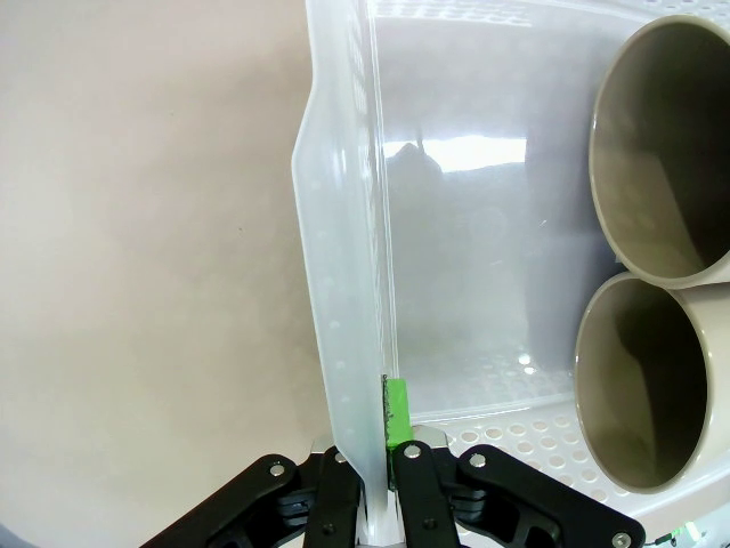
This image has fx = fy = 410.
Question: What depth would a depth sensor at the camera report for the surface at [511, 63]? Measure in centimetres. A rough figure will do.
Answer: The camera depth at the surface at [511, 63] is 14 centimetres.

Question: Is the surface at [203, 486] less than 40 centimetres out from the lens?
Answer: yes

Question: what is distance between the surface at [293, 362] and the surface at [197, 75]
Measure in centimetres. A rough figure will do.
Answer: The estimated distance from the surface at [197, 75] to the surface at [293, 362] is 13 centimetres.

